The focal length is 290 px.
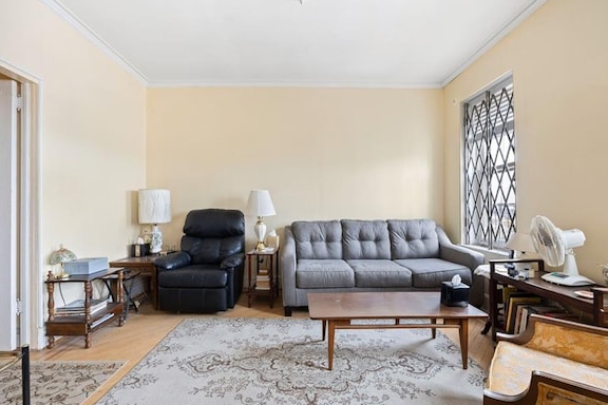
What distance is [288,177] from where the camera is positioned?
395 cm

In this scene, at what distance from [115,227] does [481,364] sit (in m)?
3.65

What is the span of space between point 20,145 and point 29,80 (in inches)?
19.5

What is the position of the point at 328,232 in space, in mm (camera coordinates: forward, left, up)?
(3688, -310, -378)

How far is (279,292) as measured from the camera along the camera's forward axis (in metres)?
3.71

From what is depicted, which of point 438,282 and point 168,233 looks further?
point 168,233

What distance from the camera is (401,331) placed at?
2603 mm

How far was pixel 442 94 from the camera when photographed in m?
4.08

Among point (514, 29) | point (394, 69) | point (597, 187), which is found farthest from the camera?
point (394, 69)

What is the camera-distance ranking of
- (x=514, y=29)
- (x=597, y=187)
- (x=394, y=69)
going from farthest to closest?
(x=394, y=69) → (x=514, y=29) → (x=597, y=187)

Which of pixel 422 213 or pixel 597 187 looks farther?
pixel 422 213

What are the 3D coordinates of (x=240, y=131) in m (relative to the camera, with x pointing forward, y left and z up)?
(3.94, 0.86, 0.96)

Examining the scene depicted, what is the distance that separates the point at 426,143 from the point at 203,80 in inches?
124

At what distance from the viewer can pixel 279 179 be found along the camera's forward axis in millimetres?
3951

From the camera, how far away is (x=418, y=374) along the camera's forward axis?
193 cm

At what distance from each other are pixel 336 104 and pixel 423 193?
1.70m

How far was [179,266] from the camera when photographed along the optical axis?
3.20 meters

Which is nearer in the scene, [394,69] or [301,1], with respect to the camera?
[301,1]

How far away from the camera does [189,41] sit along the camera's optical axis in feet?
9.66

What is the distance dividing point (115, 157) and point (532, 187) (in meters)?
4.16

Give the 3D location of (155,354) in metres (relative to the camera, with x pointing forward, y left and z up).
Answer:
(2.19, 1.12, -1.15)

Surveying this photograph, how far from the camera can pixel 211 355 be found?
7.12ft

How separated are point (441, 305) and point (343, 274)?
3.50ft
